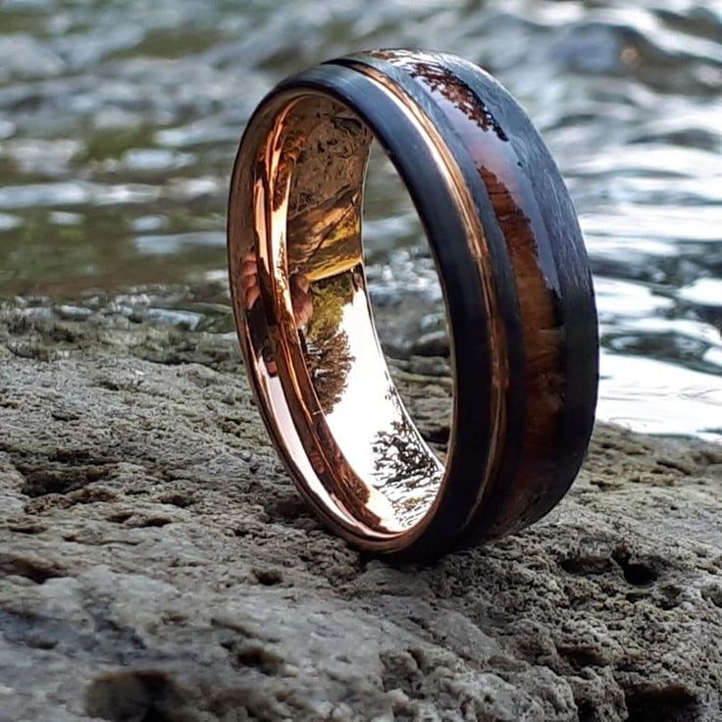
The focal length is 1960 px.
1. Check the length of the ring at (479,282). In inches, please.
0.9
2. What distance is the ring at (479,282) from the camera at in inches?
3.2
